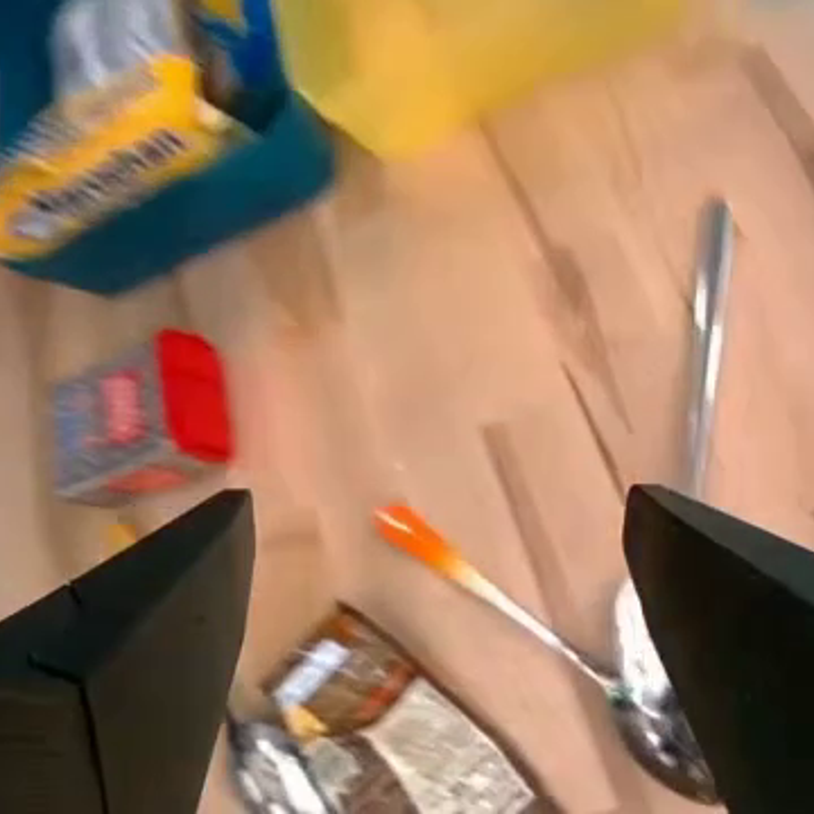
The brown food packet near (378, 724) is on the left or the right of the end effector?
The brown food packet near (378, 724)? left.
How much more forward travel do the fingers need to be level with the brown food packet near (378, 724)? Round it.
5 in forward.
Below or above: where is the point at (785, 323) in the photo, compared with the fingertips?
In the photo, the point at (785, 323) is above the fingertips.
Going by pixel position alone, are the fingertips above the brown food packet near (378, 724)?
Yes.
